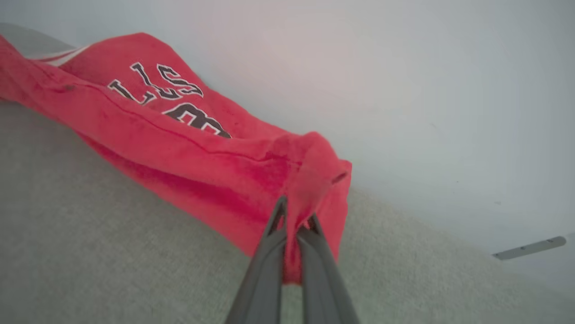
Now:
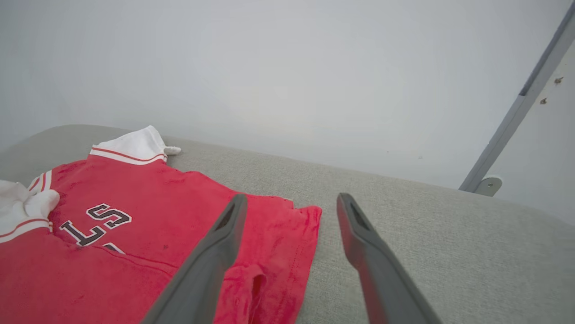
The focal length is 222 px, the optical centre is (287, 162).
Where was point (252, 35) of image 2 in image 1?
out of view
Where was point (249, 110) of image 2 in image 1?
[259, 57]
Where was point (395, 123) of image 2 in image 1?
[479, 140]
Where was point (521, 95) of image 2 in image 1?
out of view
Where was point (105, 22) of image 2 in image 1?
out of view
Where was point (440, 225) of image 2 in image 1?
out of view
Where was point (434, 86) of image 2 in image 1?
out of view
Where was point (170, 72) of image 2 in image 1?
out of view
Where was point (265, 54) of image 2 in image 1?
out of view
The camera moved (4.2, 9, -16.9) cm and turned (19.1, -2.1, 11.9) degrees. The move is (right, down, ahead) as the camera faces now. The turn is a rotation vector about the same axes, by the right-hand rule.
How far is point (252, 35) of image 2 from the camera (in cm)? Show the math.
Same point in image 1: out of view, so can't triangulate
Estimated depth ≈ 40.8 cm
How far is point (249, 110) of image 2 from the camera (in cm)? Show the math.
Same point in image 1: (259, 57)
Lens distortion: small
With the camera's turn undone = (259, 57) rotated by (-19.1, 2.1, -11.9) degrees = (257, 144)
Parallax in y = 144 - 110 = 34 px
Pixels from centre = 144 - 162 = -18 px
Depth = (focal length × move down - pixels from centre × move ahead) / parallax = (222 × 9 - (-18) × (-16.9)) / 34 = (1998 - 304.2) / 34 = 1693.8 / 34 = 49.8 cm
